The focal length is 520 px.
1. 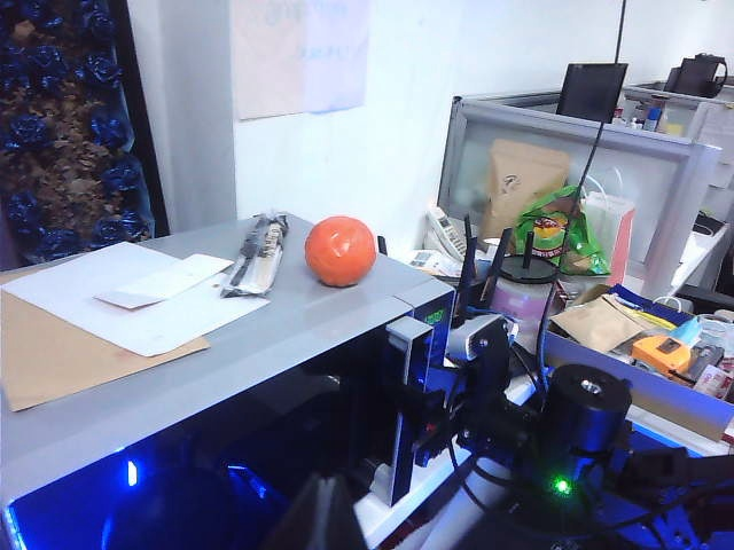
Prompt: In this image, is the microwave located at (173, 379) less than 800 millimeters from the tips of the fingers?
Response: yes

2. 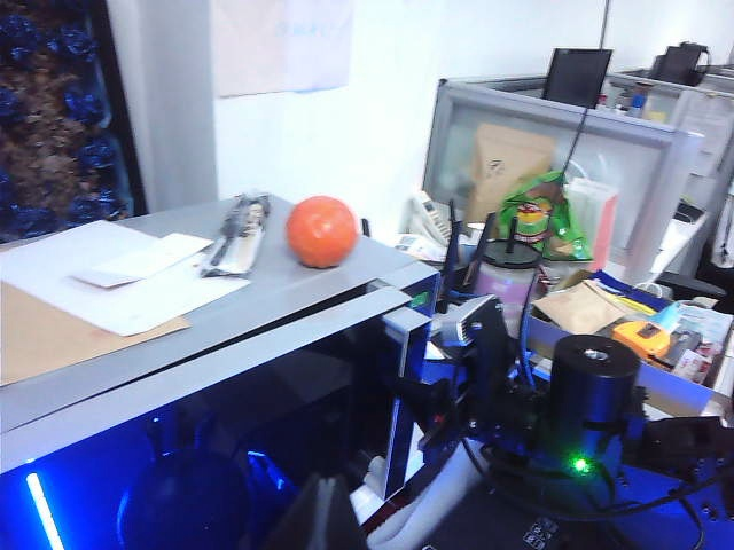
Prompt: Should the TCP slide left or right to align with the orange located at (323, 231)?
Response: left

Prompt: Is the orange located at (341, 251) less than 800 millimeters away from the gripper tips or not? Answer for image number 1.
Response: yes

